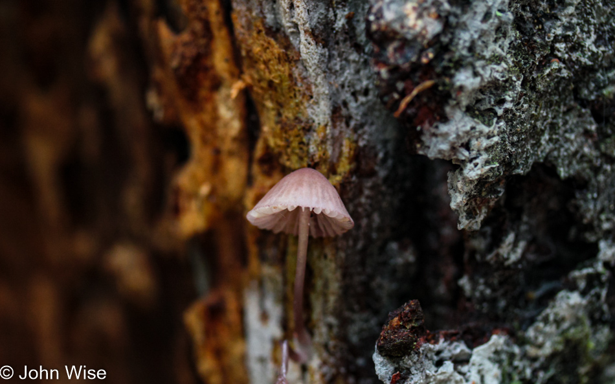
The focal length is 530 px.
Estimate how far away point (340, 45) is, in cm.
11.2
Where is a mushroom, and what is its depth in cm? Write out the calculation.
Position in the image: (301, 219)
Edges: (300, 358), (304, 168)
Size in the image = √((304 - 300)² + (358 - 168)²) = 190 px
Actual size ≈ 4.0 cm
Depth = focal length · actual size / size in the image = 530 · 4.0 / 190 = 11.2 cm
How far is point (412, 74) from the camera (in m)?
0.098
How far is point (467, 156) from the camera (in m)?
0.101
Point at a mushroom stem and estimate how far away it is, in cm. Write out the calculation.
Position in the image: (301, 278)
Edges: (303, 208), (304, 356)
Size in the image = √((304 - 303)² + (356 - 208)²) = 148 px
Actual size ≈ 3.3 cm
Depth = focal length · actual size / size in the image = 530 · 3.3 / 148 = 11.8 cm
